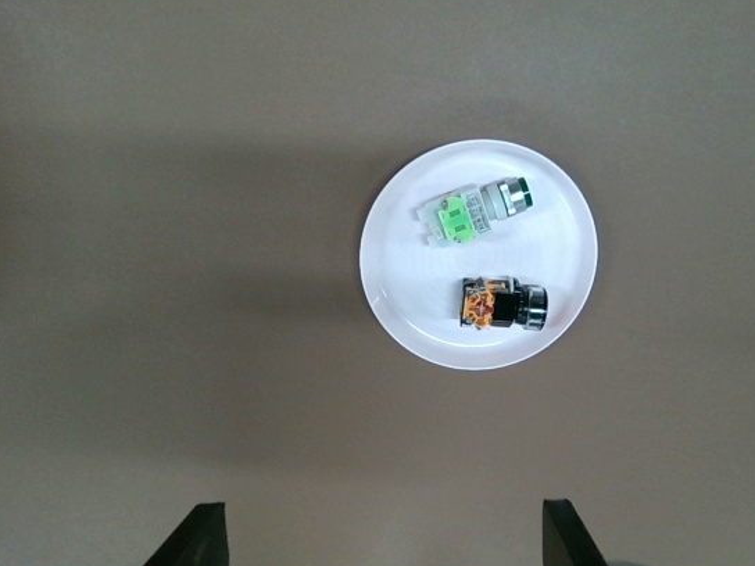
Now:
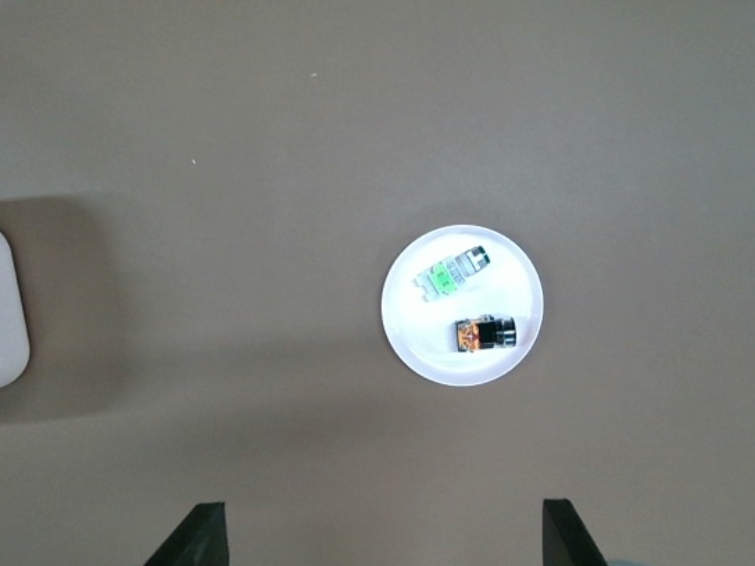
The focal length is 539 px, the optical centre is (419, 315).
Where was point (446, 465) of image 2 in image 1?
[416, 455]
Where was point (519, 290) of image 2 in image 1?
[563, 250]
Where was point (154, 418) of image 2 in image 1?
[32, 337]
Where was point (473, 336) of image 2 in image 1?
[486, 308]
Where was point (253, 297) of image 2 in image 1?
[175, 194]
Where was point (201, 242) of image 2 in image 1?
[99, 95]
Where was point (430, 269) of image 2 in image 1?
[442, 202]
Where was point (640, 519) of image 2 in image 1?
[641, 549]
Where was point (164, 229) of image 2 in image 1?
[38, 63]
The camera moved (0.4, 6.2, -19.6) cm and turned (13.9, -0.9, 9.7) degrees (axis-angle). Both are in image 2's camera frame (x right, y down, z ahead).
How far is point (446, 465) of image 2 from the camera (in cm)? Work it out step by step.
Same point in image 1: (416, 455)
Lens distortion: small
With the camera's turn undone = (416, 455) rotated by (-13.9, 0.9, -9.7) degrees = (462, 604)
Disparity in y = 604 - 465 = 139 px
Pixels from centre = 604 - 315 = 289 px
Depth = (focal length * move down - pixels from centre * move ahead) / disparity = (539 * 6.2 - 289 * (-19.6)) / 139 = (3341.8 - (-5664.4)) / 139 = 9006.2 / 139 = 64.8 cm
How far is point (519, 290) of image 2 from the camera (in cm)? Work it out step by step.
Same point in image 1: (563, 250)
Lens distortion: small
With the camera's turn undone = (563, 250) rotated by (-13.9, 0.9, -9.7) degrees = (569, 357)
Disparity in y = 357 - 290 = 67 px
Pixels from centre = 357 - 315 = 42 px
Depth = (focal length * move down - pixels from centre * move ahead) / disparity = (539 * 6.2 - 42 * (-19.6)) / 67 = (3341.8 - (-823.2)) / 67 = 4165 / 67 = 62.2 cm
